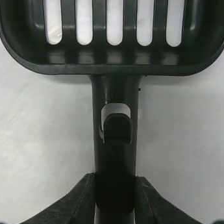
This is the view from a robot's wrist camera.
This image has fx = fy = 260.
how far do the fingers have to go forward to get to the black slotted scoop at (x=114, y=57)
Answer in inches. 1.2
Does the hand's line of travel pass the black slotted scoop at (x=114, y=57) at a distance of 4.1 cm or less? no
